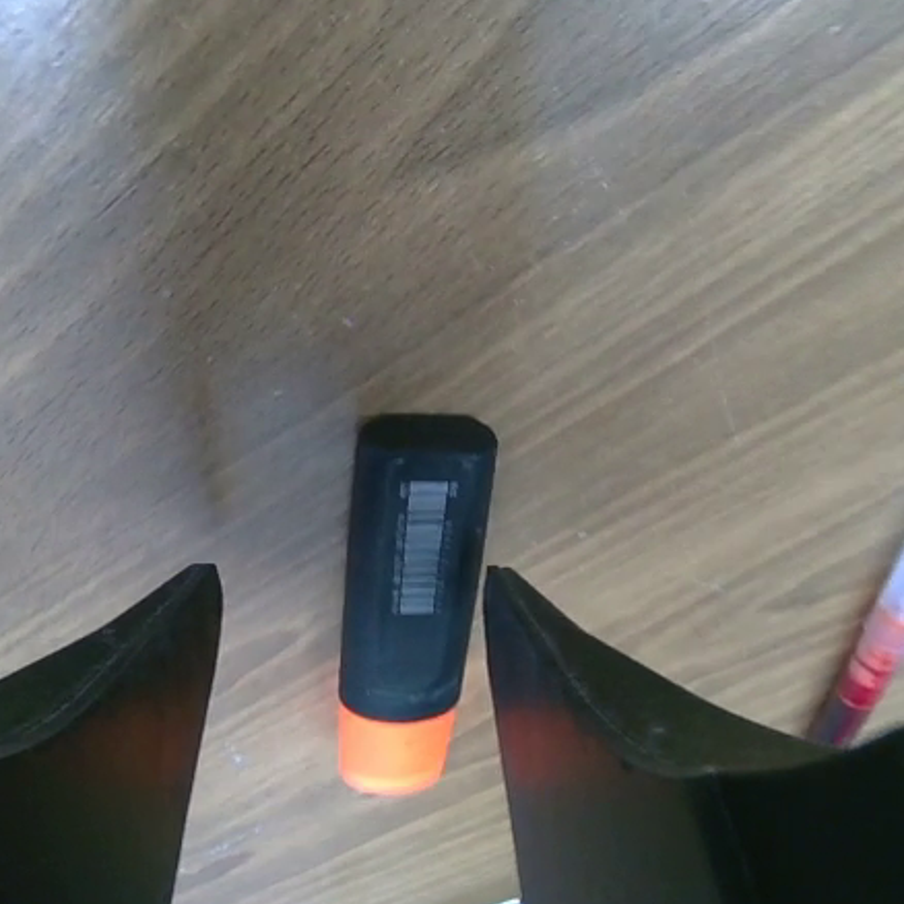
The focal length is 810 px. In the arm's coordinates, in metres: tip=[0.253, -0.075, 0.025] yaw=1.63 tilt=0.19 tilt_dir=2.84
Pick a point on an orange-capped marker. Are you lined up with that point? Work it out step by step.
Orange-capped marker: at (424, 473)
Where the gripper would land: (349, 568)
Gap right in the image ~ 0.013 m
Gap up in the image ~ 0.023 m
Image right, in the arm's axes = (cos(yaw), sin(yaw)) = (cos(1.63), sin(1.63)) = (-0.059, 0.998)
Image up, in the arm's axes = (-sin(yaw), cos(yaw)) = (-0.998, -0.059)
Move = gap right * image right + gap up * image up = 0.013 * (-0.059, 0.998) + 0.023 * (-0.998, -0.059) = (-0.024, 0.012) m
Goal = tip + move = (0.253, -0.075) + (-0.024, 0.012) = (0.229, -0.063) m
Distance to move = sqrt((-0.024)**2 + 0.012**2) = 0.027 m
Lined up (within 0.02 m)? 0.027 >= 0.02, so no
